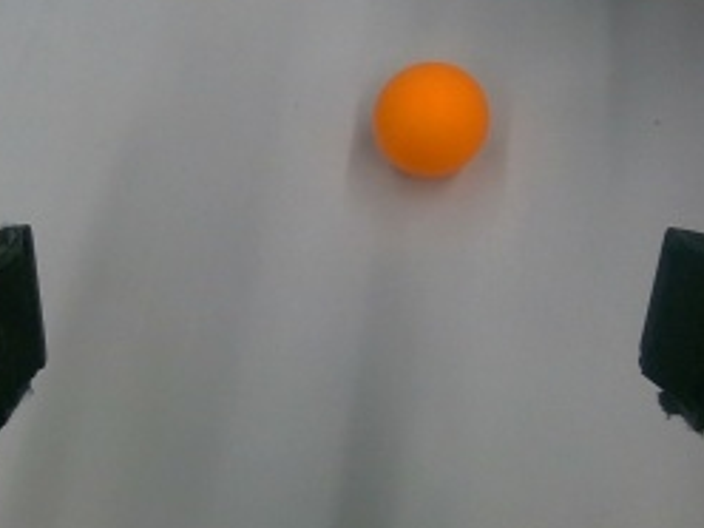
Would you mind estimating how wide the ball near (432, 120) is?
The ball near (432, 120) has a width of 40 millimeters.
Range to the ball near (432, 120)?
Along the camera's viewing axis, the ball near (432, 120) is 205 millimeters out.
